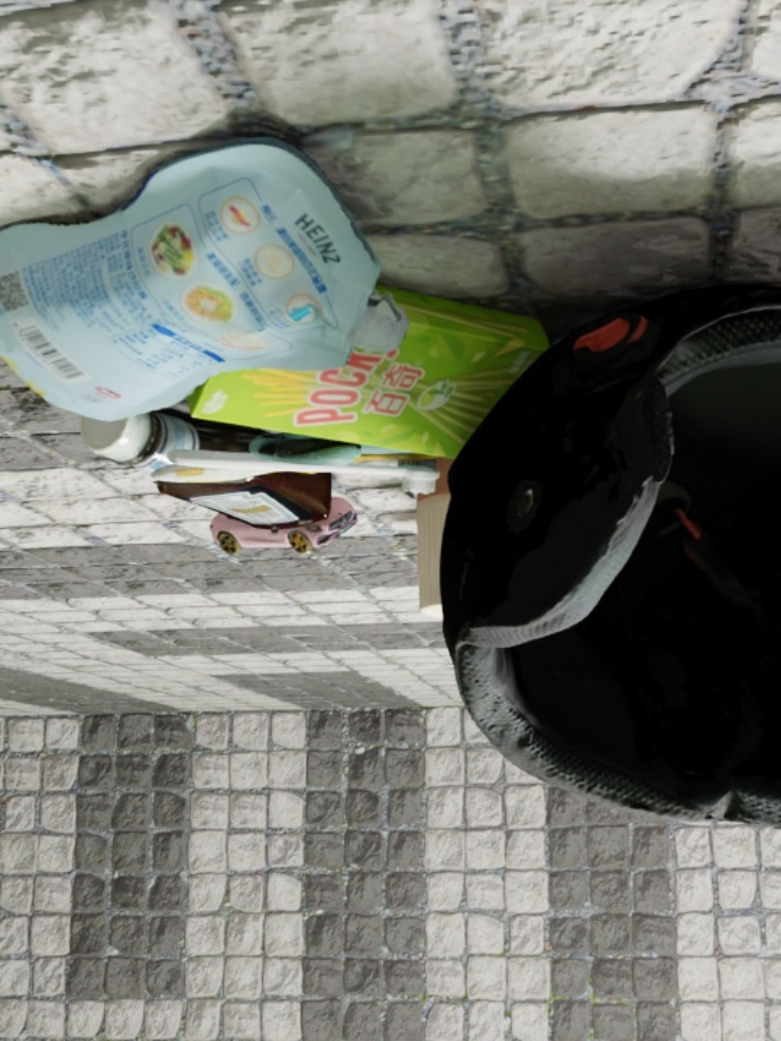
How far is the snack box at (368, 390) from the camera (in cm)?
63.3
